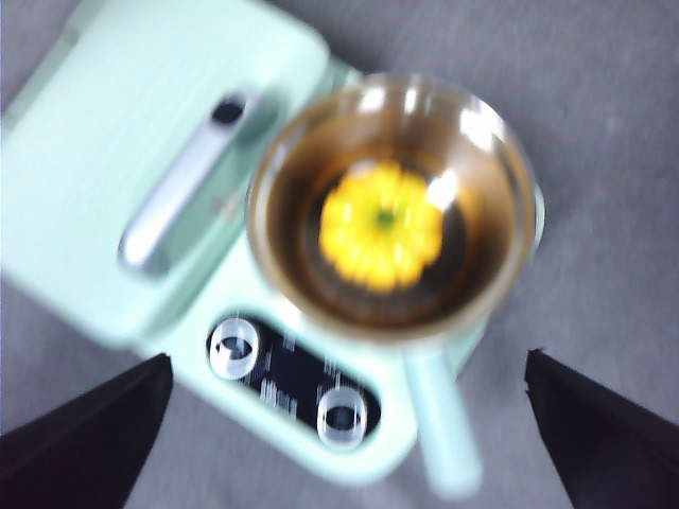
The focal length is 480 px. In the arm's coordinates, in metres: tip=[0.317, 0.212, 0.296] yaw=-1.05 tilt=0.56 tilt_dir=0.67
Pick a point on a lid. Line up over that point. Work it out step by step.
Lid: pixel (146, 71)
Going straight down, the gripper lands at: (370, 355)
Error right in the picture ≈ -0.151 m
Error up in the picture ≈ 0.182 m
Picture right, in the arm's axes = (cos(yaw), sin(yaw)) = (cos(-1.05), sin(-1.05)) = (0.498, -0.867)
Picture up, in the arm's axes = (-sin(yaw), cos(yaw)) = (0.867, 0.498)
Move = error right × picture right + error up × picture up = -0.151 × (0.498, -0.867) + 0.182 × (0.867, 0.498) = (0.083, 0.222) m
New position = tip + move = (0.317, 0.212) + (0.083, 0.222) = (0.400, 0.434) m
Length of the move = √(0.083² + 0.222²) = 0.237 m
Lined up already (within 0.02 m)? 0.237 ≥ 0.02, so no
